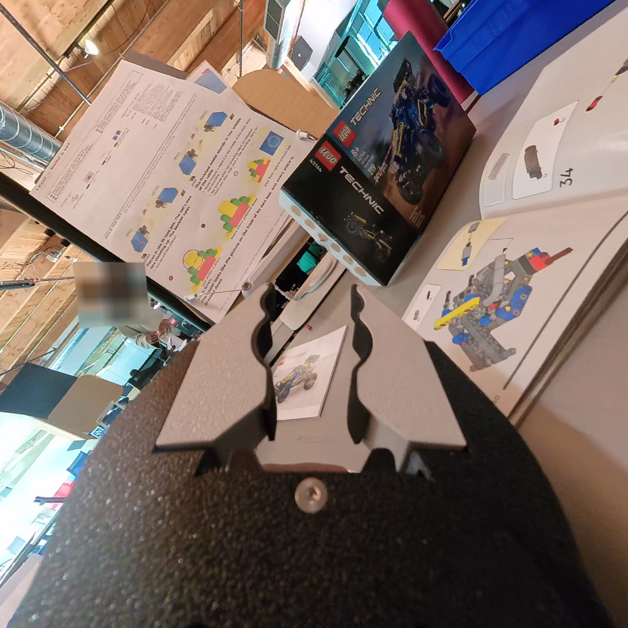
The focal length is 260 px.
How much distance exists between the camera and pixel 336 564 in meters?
0.04

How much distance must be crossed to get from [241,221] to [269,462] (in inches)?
11.68

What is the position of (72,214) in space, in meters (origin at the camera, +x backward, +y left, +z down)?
(-0.413, 0.378, -0.157)

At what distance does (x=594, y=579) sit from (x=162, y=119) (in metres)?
0.59

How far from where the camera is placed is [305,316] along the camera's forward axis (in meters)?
0.41

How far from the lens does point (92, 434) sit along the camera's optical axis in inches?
73.76

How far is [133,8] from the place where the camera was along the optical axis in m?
2.99

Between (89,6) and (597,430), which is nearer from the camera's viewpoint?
(597,430)

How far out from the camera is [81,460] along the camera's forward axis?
4.68 metres

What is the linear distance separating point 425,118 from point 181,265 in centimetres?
35.3

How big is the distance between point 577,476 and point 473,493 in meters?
0.07

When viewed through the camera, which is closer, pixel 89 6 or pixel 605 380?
pixel 605 380

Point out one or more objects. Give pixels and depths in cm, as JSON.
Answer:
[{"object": "washer", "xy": [311, 493], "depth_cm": 5.2}]

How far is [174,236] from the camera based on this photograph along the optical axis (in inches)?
14.81

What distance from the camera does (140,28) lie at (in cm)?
321.3

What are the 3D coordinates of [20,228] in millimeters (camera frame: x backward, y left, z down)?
(-3358, 3746, -1086)

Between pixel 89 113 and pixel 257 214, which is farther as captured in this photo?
pixel 89 113

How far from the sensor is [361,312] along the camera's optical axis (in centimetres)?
11.0
